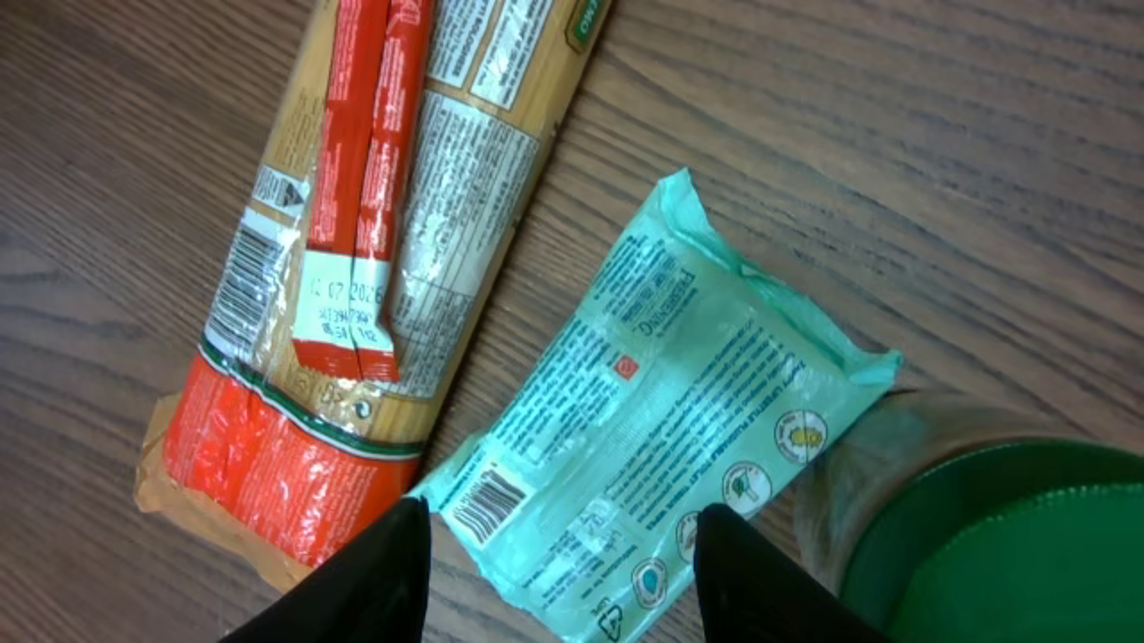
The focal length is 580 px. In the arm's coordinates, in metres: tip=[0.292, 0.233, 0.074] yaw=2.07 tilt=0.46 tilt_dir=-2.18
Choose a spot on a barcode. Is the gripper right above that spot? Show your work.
Barcode: at (487, 506)
Spot straight below the gripper: (616, 449)
Error right in the image ≈ -0.038 m
Error up in the image ≈ -0.019 m
Image right, in the arm's axes = (cos(yaw), sin(yaw)) = (cos(2.07), sin(2.07)) = (-0.479, 0.878)
Image up, in the arm's axes = (-sin(yaw), cos(yaw)) = (-0.878, -0.479)
Move = error right × image right + error up × image up = -0.038 × (-0.479, 0.878) + (-0.019) × (-0.878, -0.479) = (0.035, -0.024) m
New position = tip + move = (0.292, 0.233) + (0.035, -0.024) = (0.327, 0.209) m
Length of the move = √(0.035² + (-0.024)²) = 0.042 m
Lined up (within 0.02 m)? 0.042 ≥ 0.02, so no
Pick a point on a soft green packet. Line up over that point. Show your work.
Soft green packet: at (701, 383)
Spot straight below the gripper: (616, 449)
Error right in the image ≈ 0.021 m
Error up in the image ≈ 0.018 m
Image right, in the arm's axes = (cos(yaw), sin(yaw)) = (cos(2.07), sin(2.07)) = (-0.479, 0.878)
Image up, in the arm's axes = (-sin(yaw), cos(yaw)) = (-0.878, -0.479)
Move = error right × image right + error up × image up = 0.021 × (-0.479, 0.878) + 0.018 × (-0.878, -0.479) = (-0.026, 0.010) m
New position = tip + move = (0.292, 0.233) + (-0.026, 0.010) = (0.266, 0.243) m
Length of the move = √((-0.026)² + 0.010²) = 0.028 m
Already lined up (within 0.02 m)? 0.028 ≥ 0.02, so no
